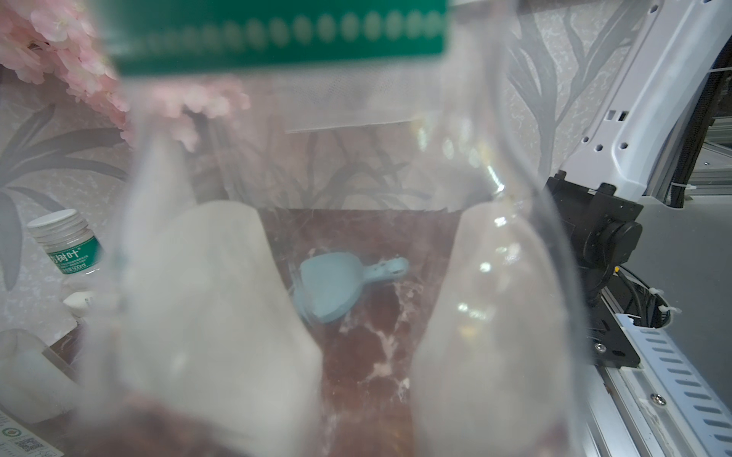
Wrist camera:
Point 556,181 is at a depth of 29.3 centimetres.
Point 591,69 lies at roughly 48.4 centimetres from the camera.
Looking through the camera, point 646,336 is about 29.4 centimetres away.
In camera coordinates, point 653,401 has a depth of 24.3 centimetres.
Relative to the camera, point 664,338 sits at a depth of 29.0 centimetres.
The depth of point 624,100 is 24.5 centimetres.
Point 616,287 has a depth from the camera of 35.6 centimetres.
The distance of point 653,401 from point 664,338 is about 8.8 centimetres.
